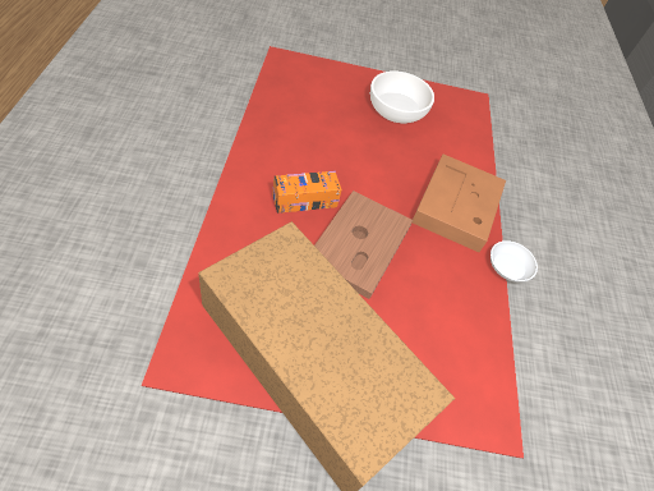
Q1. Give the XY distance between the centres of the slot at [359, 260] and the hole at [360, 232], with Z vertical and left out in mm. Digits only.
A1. 40

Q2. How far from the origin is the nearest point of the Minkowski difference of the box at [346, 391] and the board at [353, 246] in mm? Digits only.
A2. 10

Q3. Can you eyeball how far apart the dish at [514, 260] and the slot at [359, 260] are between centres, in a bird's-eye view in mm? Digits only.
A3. 189

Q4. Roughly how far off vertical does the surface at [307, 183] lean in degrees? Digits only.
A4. 90

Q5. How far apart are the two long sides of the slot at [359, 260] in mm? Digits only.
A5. 15

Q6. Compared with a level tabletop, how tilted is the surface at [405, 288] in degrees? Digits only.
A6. 0

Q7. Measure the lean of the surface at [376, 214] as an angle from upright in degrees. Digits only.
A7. 90

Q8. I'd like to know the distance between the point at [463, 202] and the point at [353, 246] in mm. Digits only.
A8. 159

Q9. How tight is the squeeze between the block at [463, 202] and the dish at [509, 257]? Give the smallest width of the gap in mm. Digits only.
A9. 10

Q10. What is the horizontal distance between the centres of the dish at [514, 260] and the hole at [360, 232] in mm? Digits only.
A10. 187

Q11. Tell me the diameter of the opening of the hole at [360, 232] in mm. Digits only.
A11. 19

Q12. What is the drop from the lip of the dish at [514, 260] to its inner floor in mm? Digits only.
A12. 12

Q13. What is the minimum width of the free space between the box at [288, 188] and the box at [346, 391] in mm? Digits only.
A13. 63

